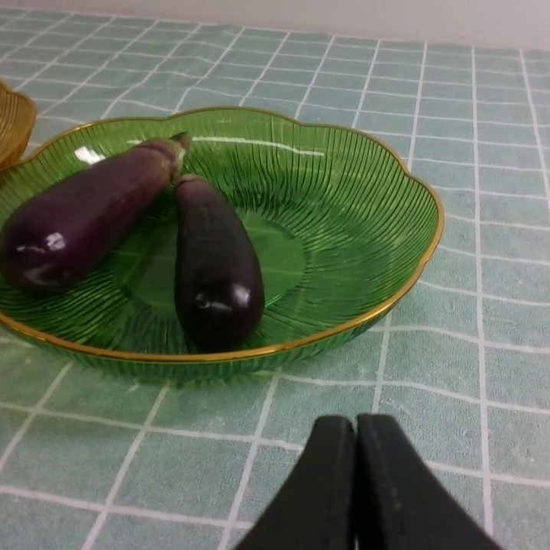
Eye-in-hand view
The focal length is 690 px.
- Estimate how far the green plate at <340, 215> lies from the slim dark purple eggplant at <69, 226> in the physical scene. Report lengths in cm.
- 15.9 cm
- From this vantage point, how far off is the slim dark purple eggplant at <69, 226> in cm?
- 34.2 cm
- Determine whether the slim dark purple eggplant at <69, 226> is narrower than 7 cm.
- yes
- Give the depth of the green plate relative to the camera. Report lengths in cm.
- 42.6 cm
